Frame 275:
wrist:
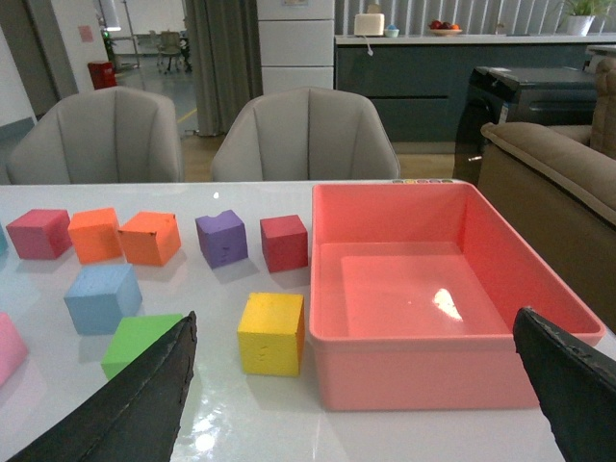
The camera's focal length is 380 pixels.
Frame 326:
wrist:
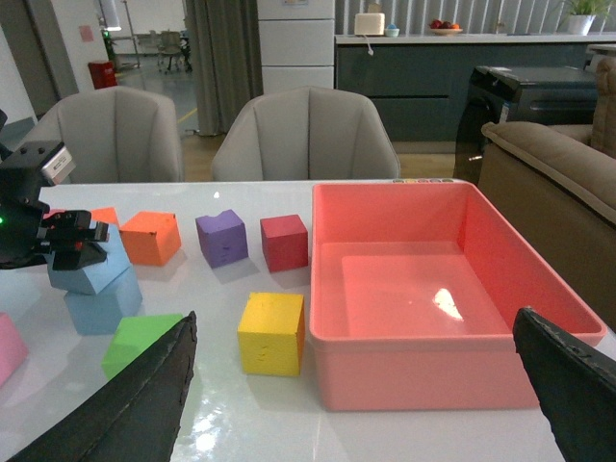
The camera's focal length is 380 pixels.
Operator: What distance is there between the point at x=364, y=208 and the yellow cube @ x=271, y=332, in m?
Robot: 0.30 m
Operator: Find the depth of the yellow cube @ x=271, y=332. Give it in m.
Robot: 0.37 m
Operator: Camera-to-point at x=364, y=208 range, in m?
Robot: 0.61 m
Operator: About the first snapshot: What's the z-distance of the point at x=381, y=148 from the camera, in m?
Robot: 0.97 m
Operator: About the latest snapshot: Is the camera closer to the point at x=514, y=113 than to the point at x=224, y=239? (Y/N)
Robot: N
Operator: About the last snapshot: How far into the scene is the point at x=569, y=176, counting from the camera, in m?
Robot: 1.13 m
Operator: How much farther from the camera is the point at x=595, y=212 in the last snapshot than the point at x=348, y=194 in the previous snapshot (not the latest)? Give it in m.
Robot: 0.43 m
